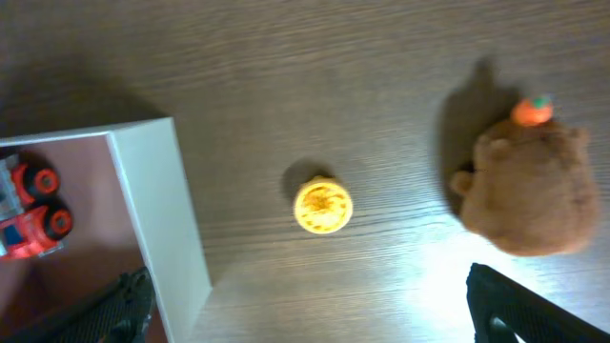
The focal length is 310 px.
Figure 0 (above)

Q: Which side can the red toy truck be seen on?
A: Left
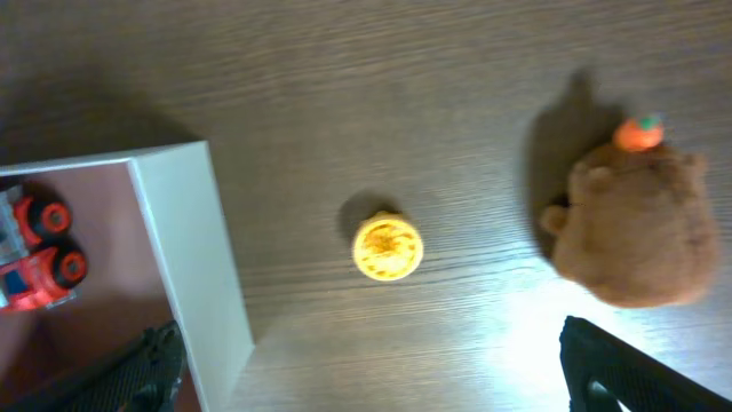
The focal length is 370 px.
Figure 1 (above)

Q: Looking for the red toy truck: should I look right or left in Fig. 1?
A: Left
